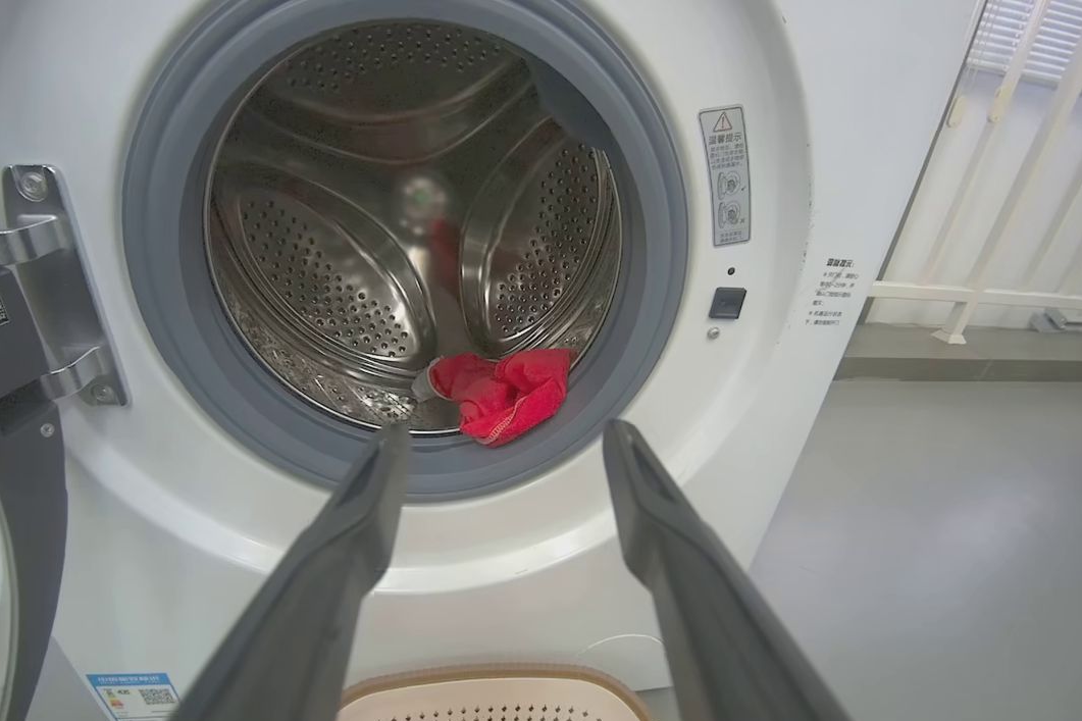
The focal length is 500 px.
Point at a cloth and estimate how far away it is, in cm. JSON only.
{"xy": [511, 391], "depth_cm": 41.9}
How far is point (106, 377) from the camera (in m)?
0.288
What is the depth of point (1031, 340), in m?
1.468
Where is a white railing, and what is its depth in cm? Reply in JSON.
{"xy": [1015, 248], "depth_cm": 138.3}
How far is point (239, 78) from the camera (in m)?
0.230
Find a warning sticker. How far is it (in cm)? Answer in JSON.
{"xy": [720, 120], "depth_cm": 27.6}
